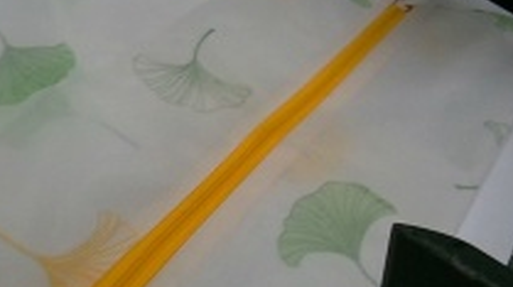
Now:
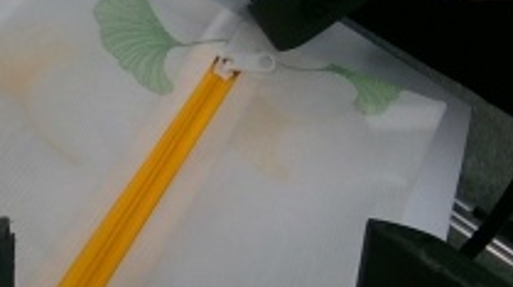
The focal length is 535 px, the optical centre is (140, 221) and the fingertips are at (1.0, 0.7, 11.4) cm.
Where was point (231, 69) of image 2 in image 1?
[407, 4]
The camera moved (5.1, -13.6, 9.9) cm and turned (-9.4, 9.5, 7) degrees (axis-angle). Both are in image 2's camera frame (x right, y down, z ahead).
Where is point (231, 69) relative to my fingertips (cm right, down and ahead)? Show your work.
Same point in image 1: (407, 4)
Lens distortion: small
With the camera's turn undone = (407, 4) rotated by (9.4, -9.5, -7) degrees = (288, -115)
Parallax in y = -115 − 69 = -184 px
Pixels from centre = -115 − 221 = -336 px
Depth = (focal length × move down − pixels from centre × move ahead) ÷ parallax = (535 × (-13.6) − (-336) × 9.9) ÷ (-184) = (-7276 − (-3326.4)) ÷ (-184) = -3949.6 ÷ (-184) = 21.5 cm
Right of the camera = (x − centre x) × depth ÷ focal length = (231 − 140) × 21.5 ÷ 535 = 3.7 cm
Down from the camera = (y − centre y) × depth ÷ focal length = (69 − 221) × 21.5 ÷ 535 = -6.1 cm
From the fingertips = (right, down, depth) − fingertips = (3.7, -6.1, 21.5) − (1.0, 0.7, 11.4) = (2.7, -6.8, 10.1) cm
If I closed now, would that point be between the fingertips? no
